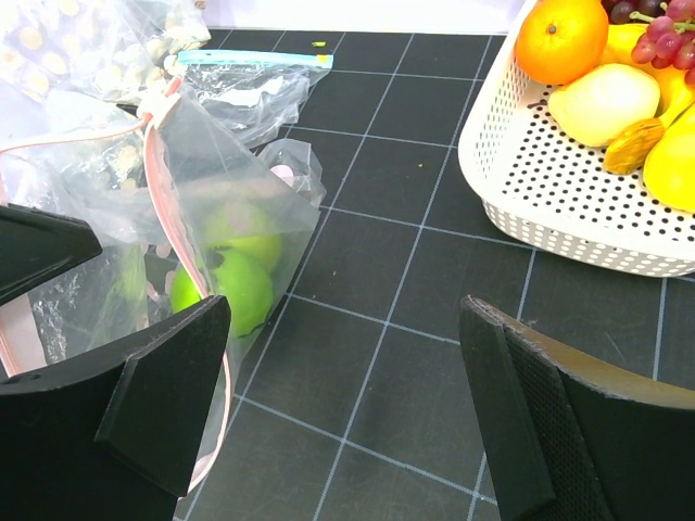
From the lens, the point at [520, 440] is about 0.10 meters away.
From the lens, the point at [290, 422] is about 0.37 meters away.
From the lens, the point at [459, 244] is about 0.41 meters away.
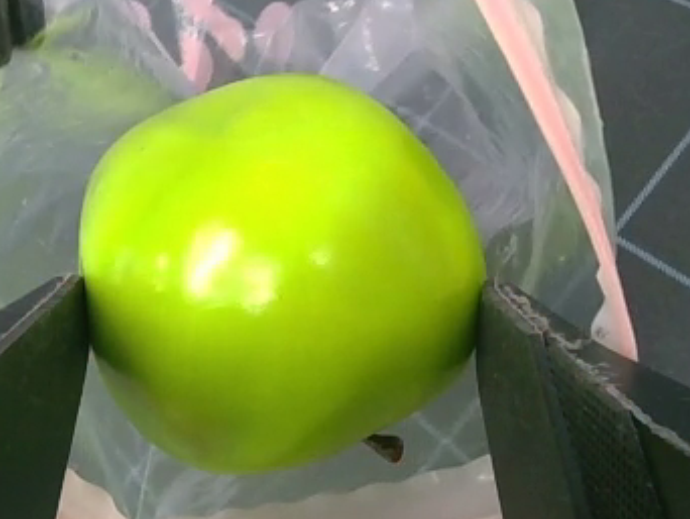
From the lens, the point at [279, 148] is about 0.13 meters away.
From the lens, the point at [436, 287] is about 0.14 meters away.
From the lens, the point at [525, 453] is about 0.12 meters away.
